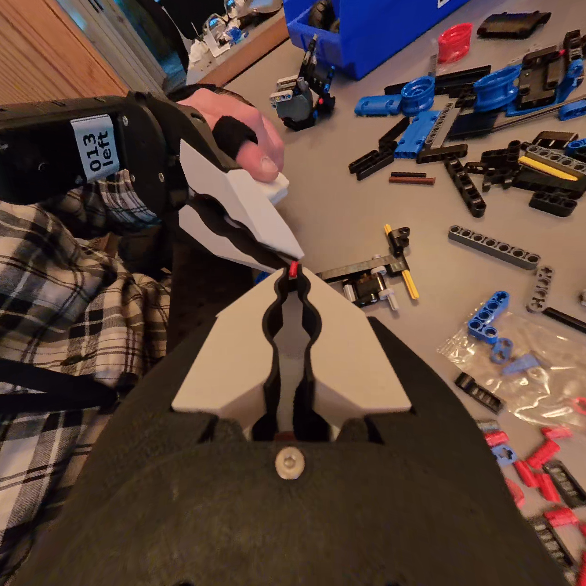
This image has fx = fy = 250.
the spot at (46, 216) depth from viewpoint (centimetres) ... 22
farther object (the plastic bag @ (523, 374) | the blue bin @ (364, 38)) ... blue bin
real distance the grey beam @ (494, 247) to the blue bin @ (364, 38) (centimetres) ... 32
the spot at (571, 41) rearward offset from the yellow axle @ (411, 285) (centimetres) ... 3
